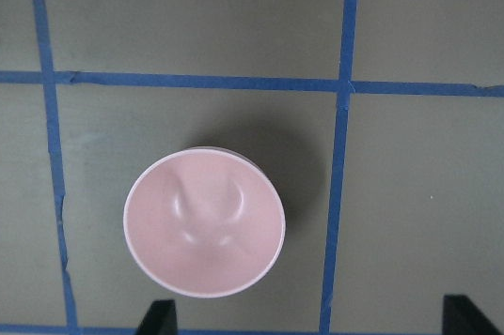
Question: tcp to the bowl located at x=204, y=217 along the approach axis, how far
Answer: About 8.4 inches.

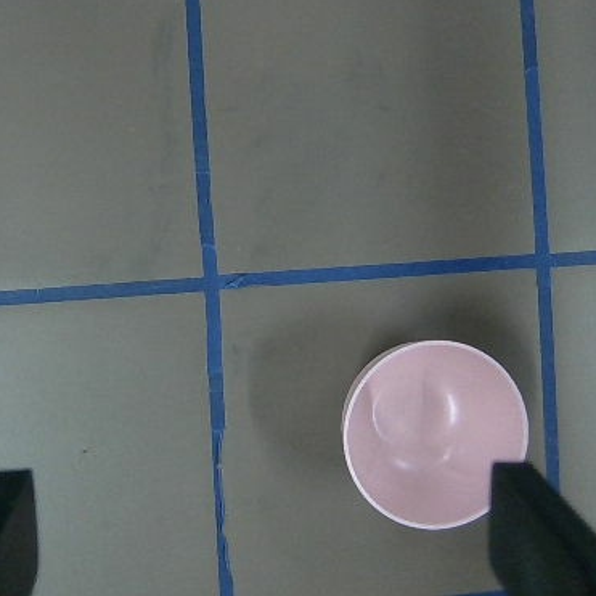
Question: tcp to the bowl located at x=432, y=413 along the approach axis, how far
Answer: About 13.8 inches.

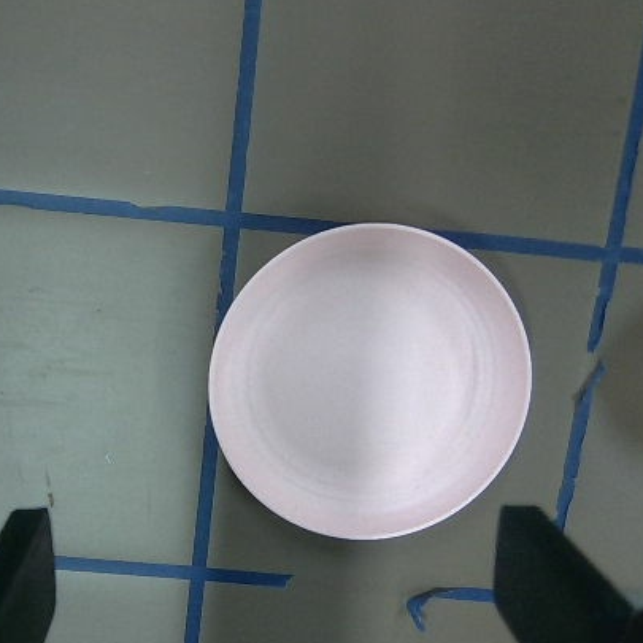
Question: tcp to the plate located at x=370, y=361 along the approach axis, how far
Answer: About 12.4 inches.

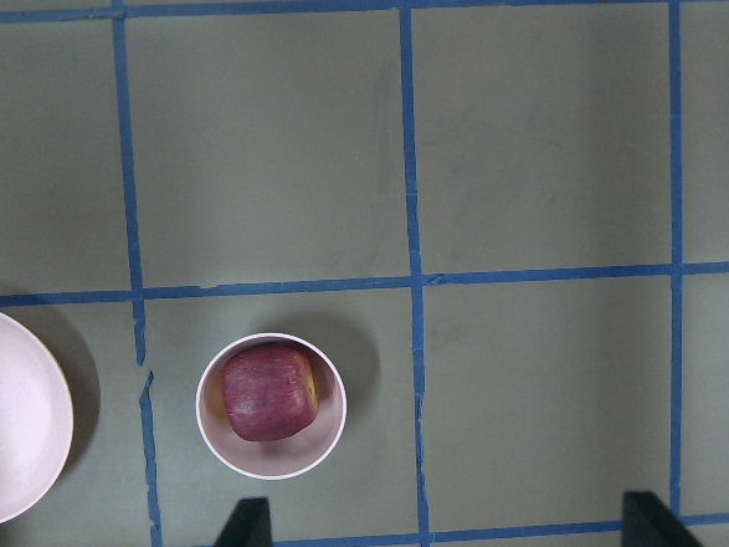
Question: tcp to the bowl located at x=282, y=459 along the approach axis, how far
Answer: About 12.3 inches.

